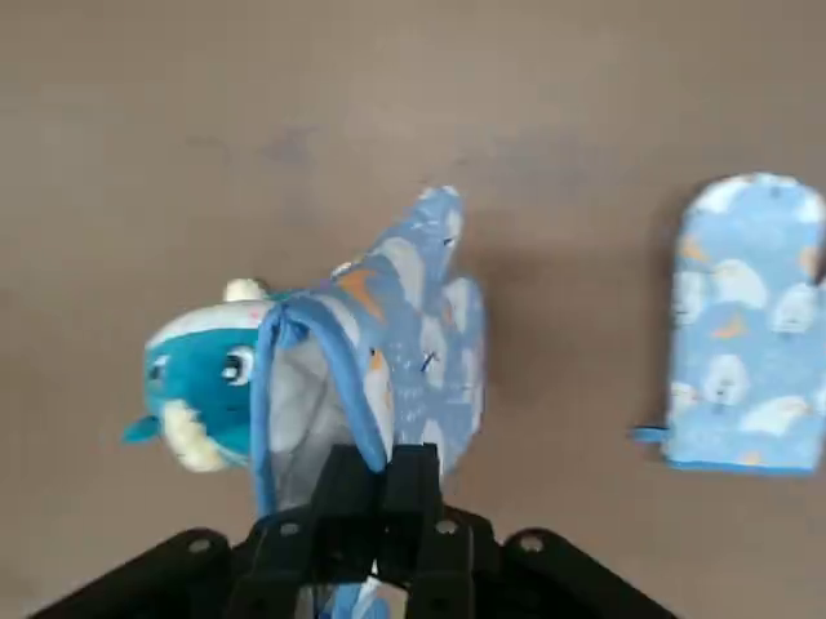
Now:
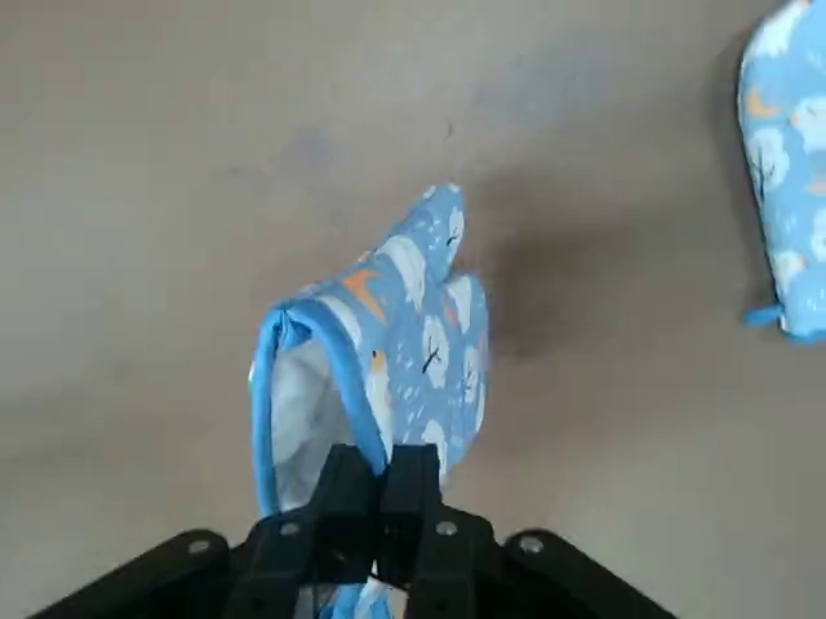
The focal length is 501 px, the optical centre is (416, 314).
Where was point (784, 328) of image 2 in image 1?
[663, 452]
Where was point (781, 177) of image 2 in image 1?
[693, 317]
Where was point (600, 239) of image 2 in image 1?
[531, 321]
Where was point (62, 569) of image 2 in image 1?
out of view
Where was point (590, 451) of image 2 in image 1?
hidden
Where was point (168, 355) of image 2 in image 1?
[61, 297]
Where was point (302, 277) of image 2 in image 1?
[238, 264]
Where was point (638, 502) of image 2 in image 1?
hidden
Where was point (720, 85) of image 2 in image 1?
[666, 223]
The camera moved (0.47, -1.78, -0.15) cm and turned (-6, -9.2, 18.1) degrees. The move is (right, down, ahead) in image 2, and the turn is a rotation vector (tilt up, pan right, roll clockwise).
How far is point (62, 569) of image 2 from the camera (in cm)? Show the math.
In image 1: out of view, so can't triangulate
Depth ≈ 77.0 cm
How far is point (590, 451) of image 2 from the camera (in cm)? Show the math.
In image 1: hidden, so can't triangulate
Depth ≈ 51.8 cm
